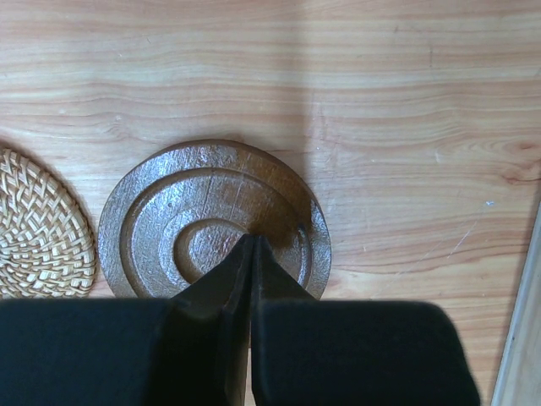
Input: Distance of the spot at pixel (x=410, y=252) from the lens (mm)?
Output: The camera is 162 mm from the spot at pixel (x=410, y=252).
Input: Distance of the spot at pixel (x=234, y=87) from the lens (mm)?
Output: The camera is 136 mm from the spot at pixel (x=234, y=87).
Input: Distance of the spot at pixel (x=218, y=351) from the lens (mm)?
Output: The camera is 51 mm from the spot at pixel (x=218, y=351).
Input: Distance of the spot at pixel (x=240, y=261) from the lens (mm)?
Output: The camera is 109 mm from the spot at pixel (x=240, y=261).
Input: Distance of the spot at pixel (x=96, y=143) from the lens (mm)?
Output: The camera is 146 mm from the spot at pixel (x=96, y=143).
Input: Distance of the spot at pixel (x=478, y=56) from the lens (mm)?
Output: The camera is 130 mm from the spot at pixel (x=478, y=56).
